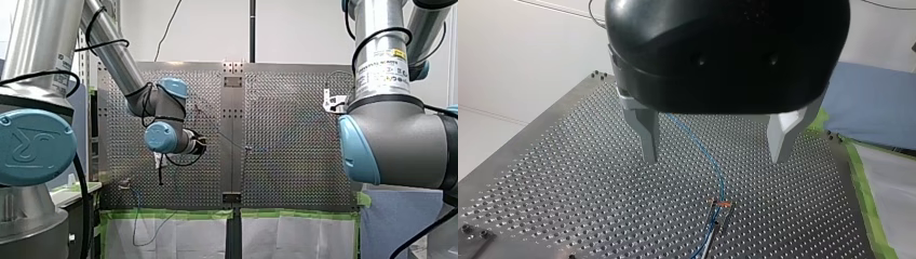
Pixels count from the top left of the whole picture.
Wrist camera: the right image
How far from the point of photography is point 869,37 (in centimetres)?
136.2

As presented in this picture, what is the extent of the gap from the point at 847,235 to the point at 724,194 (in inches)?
10.26

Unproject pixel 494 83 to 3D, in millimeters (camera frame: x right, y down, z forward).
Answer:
(-1034, -296, 1733)

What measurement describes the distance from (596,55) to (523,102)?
1.791 feet

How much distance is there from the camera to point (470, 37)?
1605 millimetres

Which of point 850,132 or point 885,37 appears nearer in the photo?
point 850,132

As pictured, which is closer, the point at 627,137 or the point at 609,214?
the point at 609,214

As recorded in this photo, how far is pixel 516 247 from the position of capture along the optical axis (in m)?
0.51

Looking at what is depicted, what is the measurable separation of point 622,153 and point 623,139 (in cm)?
5.7

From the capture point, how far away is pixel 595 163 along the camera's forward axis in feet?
2.31

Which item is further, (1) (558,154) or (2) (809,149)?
(2) (809,149)

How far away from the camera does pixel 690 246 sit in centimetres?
57.4

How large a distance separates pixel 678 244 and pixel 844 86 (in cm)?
101.4

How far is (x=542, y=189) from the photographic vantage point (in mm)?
615

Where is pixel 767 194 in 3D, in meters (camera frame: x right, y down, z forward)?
(0.171, 0.121, 0.734)

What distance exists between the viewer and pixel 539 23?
1.50 meters

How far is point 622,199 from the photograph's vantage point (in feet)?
2.08

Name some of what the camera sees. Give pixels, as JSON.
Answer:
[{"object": "clip", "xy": [724, 205]}]
